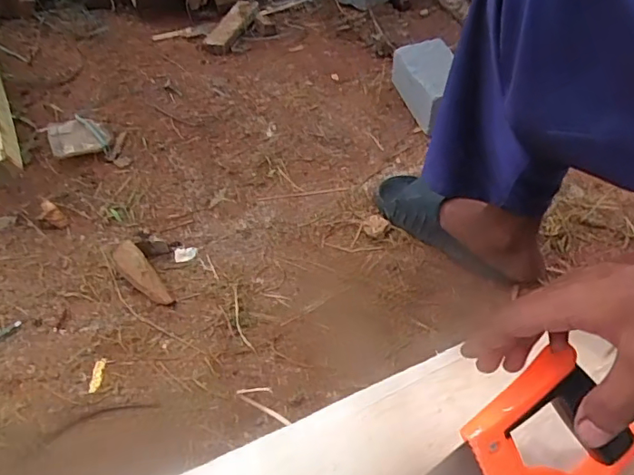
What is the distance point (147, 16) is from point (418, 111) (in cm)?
78.6

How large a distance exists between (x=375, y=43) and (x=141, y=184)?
2.233ft

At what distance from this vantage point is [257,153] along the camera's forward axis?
998mm

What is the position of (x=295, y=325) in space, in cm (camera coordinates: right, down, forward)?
(-3.1, 12.8, 75.6)

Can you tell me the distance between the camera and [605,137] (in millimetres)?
421

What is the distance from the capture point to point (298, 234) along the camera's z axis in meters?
0.87

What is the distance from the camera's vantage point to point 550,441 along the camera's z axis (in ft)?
1.36

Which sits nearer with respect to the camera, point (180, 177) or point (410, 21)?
point (180, 177)

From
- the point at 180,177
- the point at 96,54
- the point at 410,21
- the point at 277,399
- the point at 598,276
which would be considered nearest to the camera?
the point at 598,276

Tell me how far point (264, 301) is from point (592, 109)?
0.51 meters

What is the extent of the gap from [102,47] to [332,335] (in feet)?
3.13

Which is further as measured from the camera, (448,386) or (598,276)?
(448,386)

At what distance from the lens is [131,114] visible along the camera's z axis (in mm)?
1072

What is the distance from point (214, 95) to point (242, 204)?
313 millimetres

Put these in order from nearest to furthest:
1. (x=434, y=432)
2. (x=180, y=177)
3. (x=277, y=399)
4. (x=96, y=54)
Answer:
(x=434, y=432) < (x=277, y=399) < (x=180, y=177) < (x=96, y=54)

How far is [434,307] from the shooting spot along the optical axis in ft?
2.48

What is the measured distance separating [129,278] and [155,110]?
0.42 m

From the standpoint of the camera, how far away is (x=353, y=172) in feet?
3.16

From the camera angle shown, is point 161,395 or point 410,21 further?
point 410,21

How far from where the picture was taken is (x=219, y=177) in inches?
37.84

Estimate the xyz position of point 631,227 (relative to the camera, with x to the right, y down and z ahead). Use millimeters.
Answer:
(505, -15, 840)

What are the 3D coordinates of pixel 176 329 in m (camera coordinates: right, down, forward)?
(-0.203, 0.133, 0.756)

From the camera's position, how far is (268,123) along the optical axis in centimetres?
105.6
